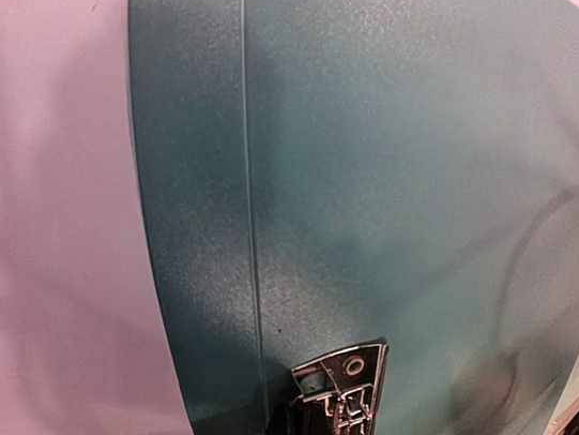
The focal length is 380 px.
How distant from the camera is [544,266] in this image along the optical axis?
0.415ft

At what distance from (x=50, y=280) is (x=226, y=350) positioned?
38 millimetres

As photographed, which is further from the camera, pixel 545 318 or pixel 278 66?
pixel 545 318

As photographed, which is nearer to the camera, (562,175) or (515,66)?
(515,66)

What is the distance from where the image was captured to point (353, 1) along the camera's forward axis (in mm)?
64

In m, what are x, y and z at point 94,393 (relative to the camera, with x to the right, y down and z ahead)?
(-0.040, 0.036, 0.065)

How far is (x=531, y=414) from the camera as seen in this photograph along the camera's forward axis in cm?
18.9

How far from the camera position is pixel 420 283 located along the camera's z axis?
0.094 m

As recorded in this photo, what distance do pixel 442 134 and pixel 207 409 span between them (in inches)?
3.30

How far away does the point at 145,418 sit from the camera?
0.071 metres

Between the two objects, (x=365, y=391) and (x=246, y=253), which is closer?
(x=246, y=253)

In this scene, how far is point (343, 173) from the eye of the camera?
0.074m

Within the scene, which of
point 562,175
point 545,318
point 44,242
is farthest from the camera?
point 545,318

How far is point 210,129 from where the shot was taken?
6.1 centimetres

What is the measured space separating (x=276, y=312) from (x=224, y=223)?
0.91 inches

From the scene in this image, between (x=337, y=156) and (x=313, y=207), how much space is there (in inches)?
0.43

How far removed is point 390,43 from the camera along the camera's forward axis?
0.070 metres

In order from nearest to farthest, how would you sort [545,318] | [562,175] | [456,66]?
[456,66]
[562,175]
[545,318]

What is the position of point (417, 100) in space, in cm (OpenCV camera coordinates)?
(2.8, -2.6, 7.7)

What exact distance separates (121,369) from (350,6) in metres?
0.083

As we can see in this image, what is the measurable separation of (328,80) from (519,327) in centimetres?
13.0

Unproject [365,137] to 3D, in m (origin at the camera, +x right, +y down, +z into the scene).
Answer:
(0.015, -0.016, 0.074)

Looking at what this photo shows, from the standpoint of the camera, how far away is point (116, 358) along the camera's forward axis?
2.56 inches
